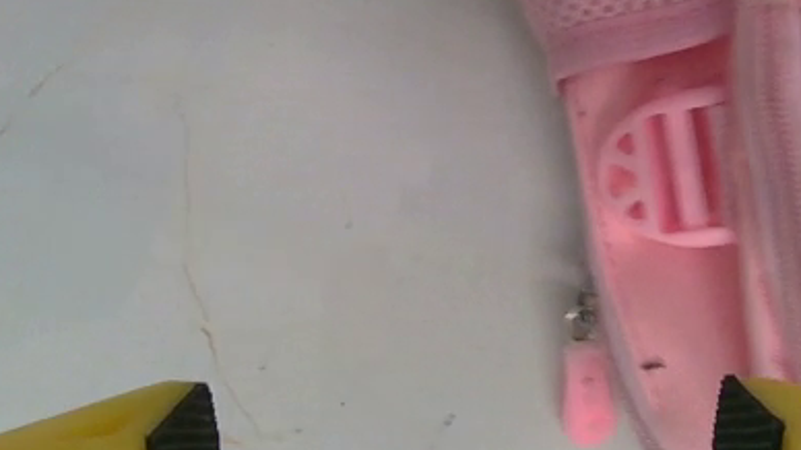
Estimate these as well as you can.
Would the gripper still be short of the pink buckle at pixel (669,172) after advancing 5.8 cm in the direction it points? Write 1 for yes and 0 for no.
1
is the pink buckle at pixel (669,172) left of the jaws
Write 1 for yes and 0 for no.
0
